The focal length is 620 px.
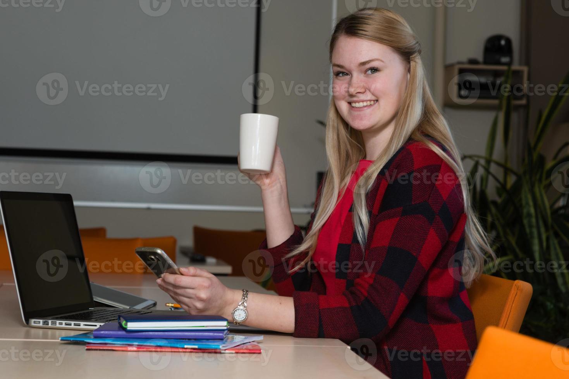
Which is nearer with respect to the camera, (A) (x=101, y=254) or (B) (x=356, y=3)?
(A) (x=101, y=254)

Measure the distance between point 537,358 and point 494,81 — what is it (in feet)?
13.8

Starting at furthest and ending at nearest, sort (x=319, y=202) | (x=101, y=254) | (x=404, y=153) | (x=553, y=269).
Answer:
(x=553, y=269) → (x=101, y=254) → (x=319, y=202) → (x=404, y=153)

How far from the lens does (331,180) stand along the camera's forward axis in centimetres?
169

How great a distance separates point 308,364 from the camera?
99 cm

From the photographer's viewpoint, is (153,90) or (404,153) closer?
(404,153)

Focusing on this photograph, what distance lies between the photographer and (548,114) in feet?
10.5

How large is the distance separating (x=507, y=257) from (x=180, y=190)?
8.55ft

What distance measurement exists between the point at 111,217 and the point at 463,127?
2778 mm

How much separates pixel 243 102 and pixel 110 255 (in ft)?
8.79

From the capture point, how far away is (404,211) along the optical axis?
125cm

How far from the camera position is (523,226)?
2.88 metres

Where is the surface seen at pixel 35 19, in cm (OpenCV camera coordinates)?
(-183, -124, 455)

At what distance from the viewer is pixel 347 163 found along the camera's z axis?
5.65 ft

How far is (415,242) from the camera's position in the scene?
1.21m

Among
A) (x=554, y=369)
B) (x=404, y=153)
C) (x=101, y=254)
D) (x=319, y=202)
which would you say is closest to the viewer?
(x=554, y=369)

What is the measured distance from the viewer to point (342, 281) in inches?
56.2

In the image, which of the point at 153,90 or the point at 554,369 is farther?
the point at 153,90

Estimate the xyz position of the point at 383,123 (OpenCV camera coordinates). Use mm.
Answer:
(243, -163, 1530)

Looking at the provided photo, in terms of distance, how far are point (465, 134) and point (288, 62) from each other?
1.49 meters

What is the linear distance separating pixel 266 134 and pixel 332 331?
1.43 feet

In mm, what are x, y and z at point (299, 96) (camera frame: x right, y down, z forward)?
(115, -727, 4848)

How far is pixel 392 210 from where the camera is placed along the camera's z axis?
1274 millimetres
